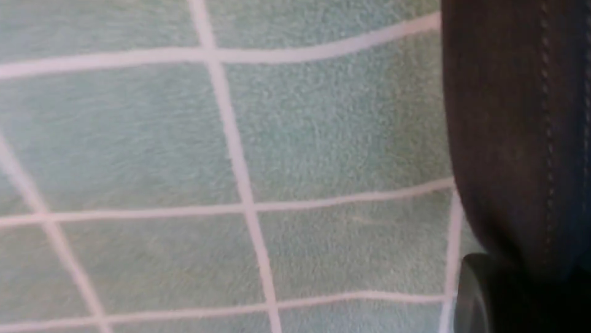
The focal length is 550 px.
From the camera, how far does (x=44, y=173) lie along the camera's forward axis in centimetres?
12.1

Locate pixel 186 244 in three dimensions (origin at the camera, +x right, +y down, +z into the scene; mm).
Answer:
(-27, 19, 138)

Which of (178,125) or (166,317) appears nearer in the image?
(178,125)

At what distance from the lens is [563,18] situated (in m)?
0.086

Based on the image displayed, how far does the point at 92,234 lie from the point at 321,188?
0.057 m

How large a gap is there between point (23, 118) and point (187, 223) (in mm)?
43

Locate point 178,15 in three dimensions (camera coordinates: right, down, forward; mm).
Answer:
(-20, -26, 95)

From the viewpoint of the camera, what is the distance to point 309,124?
114 millimetres

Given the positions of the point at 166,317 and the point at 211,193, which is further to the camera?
the point at 166,317

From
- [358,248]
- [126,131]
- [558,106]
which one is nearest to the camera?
[558,106]

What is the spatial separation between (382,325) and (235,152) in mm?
75

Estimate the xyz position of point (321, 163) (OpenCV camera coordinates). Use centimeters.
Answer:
(0.6, -0.1, 12.1)

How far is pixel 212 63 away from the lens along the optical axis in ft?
0.337

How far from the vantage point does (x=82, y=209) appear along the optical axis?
129 mm

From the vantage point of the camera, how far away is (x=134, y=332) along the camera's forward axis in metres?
0.162

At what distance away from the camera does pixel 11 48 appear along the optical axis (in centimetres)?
9.9

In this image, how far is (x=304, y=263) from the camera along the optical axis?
14.4cm

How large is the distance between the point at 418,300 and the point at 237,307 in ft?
0.165

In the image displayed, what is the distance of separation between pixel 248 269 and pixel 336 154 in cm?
4.4

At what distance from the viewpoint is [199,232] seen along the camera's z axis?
0.135 meters

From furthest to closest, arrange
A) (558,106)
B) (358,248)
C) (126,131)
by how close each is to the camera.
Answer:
1. (358,248)
2. (126,131)
3. (558,106)

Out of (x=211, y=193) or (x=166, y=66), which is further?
(x=211, y=193)

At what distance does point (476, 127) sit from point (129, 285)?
9.8 centimetres
